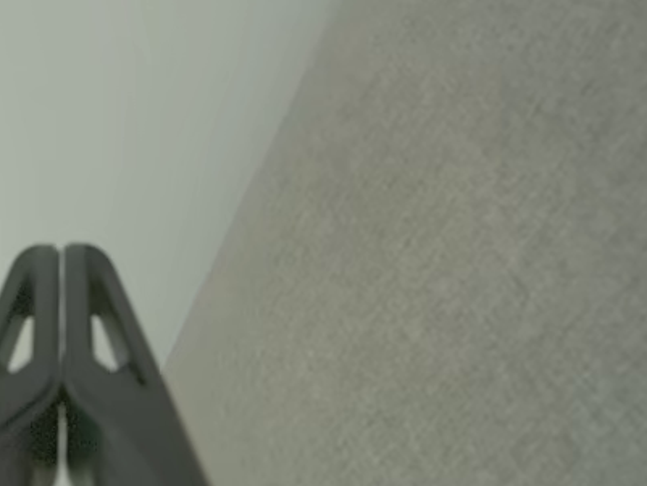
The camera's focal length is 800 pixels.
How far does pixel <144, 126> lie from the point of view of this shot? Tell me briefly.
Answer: Pixel <144, 126> sits about 62.2 centimetres away.
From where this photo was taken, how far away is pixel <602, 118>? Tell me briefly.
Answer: Pixel <602, 118> sits about 21.3 centimetres away.
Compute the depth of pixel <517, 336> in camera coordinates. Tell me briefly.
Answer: 22.0 centimetres.
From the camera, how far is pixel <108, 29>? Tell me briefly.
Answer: Depth: 56.9 centimetres.
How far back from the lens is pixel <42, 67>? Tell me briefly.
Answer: Its depth is about 56.8 centimetres.
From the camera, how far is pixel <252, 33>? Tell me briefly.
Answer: Estimated at 60.6 centimetres.
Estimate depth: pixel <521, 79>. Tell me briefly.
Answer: Maybe 23.7 centimetres.
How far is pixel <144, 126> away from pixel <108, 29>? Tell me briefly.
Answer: Just about 8.6 centimetres.
